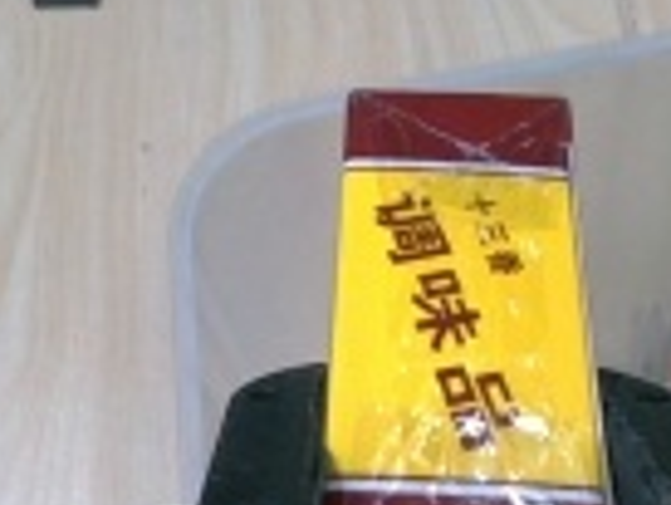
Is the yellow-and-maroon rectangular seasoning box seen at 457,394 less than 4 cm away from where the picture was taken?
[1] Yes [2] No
2
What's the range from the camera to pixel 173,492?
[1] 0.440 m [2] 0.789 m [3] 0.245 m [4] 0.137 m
3
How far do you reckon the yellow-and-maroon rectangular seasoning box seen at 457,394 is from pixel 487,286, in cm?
1.2 cm
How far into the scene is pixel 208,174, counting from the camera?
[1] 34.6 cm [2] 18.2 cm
2
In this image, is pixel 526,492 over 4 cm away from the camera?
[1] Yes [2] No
1
